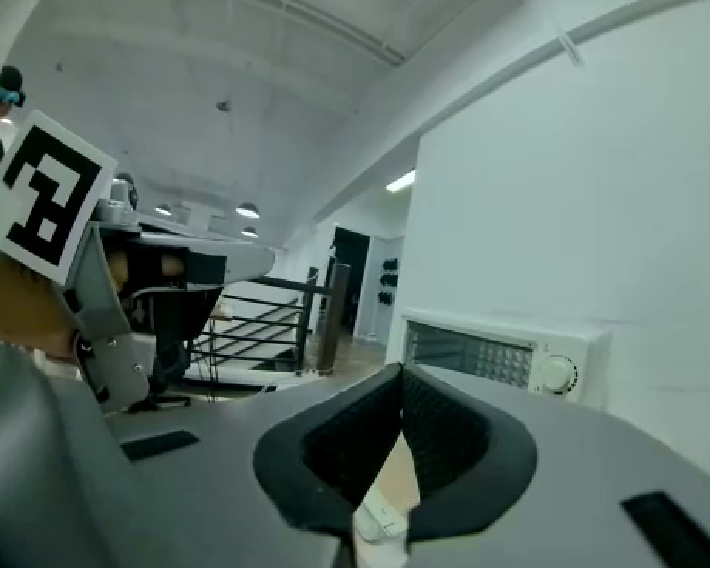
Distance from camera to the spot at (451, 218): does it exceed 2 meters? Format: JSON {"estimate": false}
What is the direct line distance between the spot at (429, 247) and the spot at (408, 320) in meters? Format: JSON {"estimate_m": 0.642}
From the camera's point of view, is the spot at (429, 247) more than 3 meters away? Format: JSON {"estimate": false}
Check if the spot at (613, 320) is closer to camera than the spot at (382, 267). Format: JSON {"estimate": true}
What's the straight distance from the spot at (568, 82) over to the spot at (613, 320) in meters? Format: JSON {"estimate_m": 0.870}
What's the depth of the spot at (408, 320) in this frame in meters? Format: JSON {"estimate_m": 0.561}
